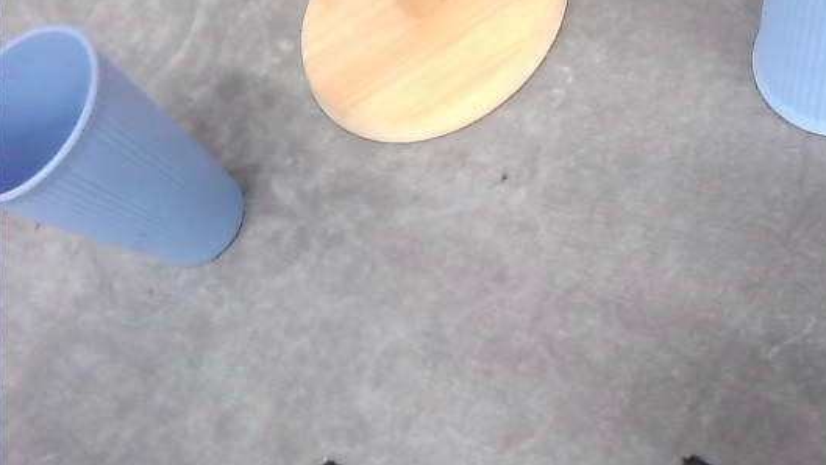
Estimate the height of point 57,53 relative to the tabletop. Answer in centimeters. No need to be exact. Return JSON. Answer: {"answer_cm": 10}
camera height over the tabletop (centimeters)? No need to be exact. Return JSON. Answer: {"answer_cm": 28}
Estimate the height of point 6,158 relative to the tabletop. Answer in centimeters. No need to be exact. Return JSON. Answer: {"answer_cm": 9}
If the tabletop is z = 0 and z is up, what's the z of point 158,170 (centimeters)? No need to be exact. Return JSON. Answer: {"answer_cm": 7}
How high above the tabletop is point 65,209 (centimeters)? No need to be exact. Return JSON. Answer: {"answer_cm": 9}
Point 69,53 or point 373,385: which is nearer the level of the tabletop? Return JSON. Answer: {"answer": "point 373,385"}
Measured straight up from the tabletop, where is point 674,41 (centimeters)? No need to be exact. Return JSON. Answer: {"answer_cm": 0}
